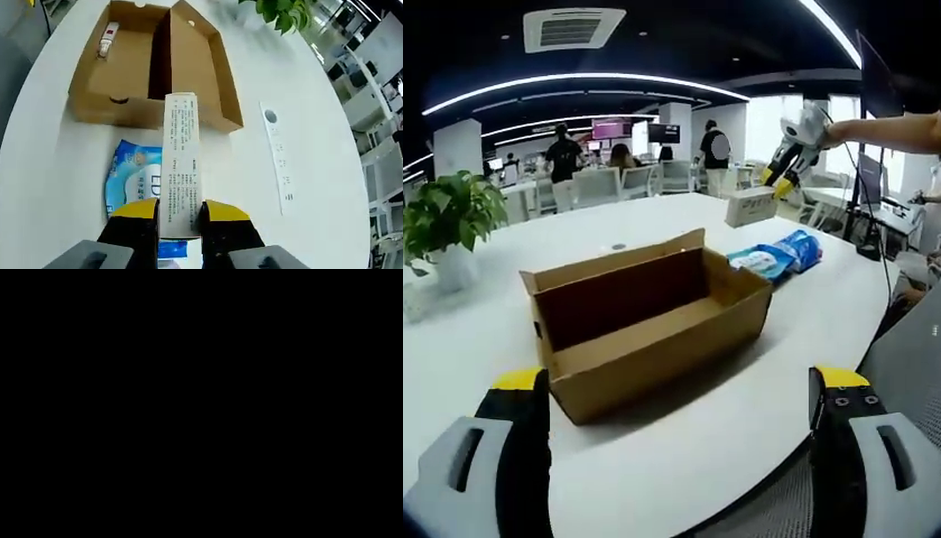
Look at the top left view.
farther from camera: the white strip at (278,169) or the long white carton at (179,164)? Reply in plain English.
Answer: The white strip is more distant.
How wide is the long white carton at (179,164), so I know how far to open the claw? Reply in plain English.
Answer: Around 1.0 inches across.
